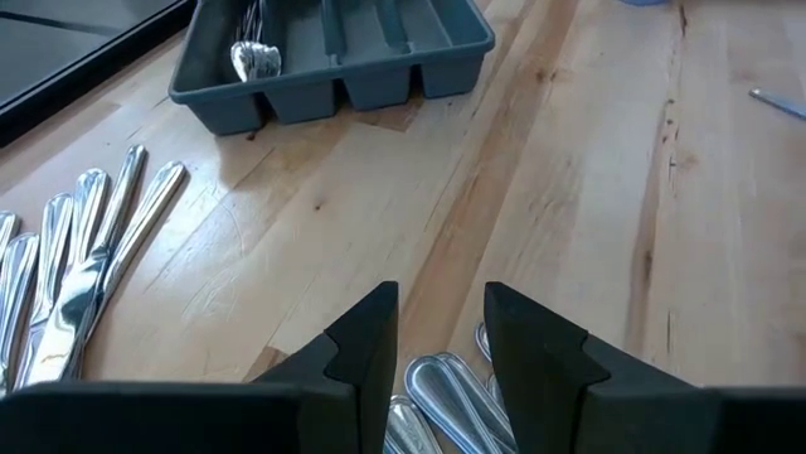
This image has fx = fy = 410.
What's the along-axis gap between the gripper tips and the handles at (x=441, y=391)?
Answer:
Roughly 5.0 centimetres ahead of the tips.
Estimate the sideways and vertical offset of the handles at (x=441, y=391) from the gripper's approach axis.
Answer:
It's 0.6 centimetres right and 7.5 centimetres down in the gripper's frame.
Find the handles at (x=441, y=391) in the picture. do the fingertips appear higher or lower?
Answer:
In the picture, the fingertips appear higher than the handles at (x=441, y=391).
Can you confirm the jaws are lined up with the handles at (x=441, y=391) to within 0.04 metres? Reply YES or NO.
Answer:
NO
